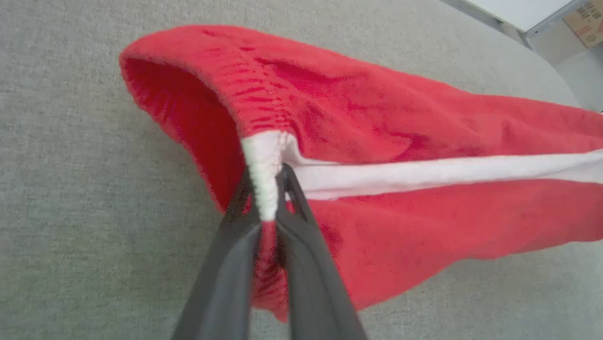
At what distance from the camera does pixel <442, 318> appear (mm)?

Pixel <442, 318> appears at a camera distance of 218 millimetres.

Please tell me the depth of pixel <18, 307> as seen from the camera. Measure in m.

The estimated depth of pixel <18, 307> from the camera is 0.103 metres.

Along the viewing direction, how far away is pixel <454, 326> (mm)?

The range from the camera to pixel <454, 326> is 222 millimetres.

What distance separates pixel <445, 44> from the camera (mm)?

Pixel <445, 44> is at a depth of 355 millimetres.

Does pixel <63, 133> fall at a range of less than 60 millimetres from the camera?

no

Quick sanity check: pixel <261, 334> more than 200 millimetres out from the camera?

no

